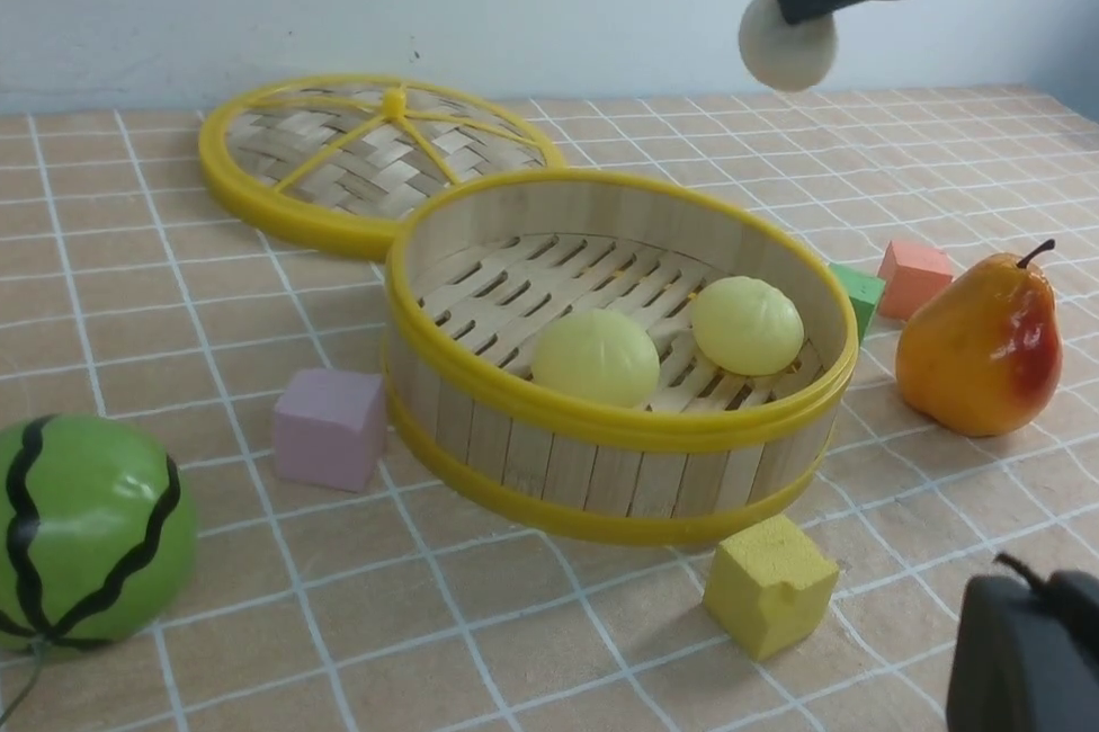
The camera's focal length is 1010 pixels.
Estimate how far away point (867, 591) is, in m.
0.435
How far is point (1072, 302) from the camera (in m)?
0.732
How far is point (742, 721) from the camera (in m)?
0.363
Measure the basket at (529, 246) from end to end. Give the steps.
Physical size ≈ 19.2 cm
Endpoints: (390, 317), (839, 400)
Apparent size = √((839 - 390)² + (400 - 317)²) = 457 px
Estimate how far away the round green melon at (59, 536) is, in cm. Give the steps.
Physical size ≈ 7.0 cm
Endpoints: (59, 416), (59, 650)
Apparent size = 650 - 416 = 234 px
Depth = focal length × physical size / apparent size = 1010 × 7.0 / 234 = 30.2 cm
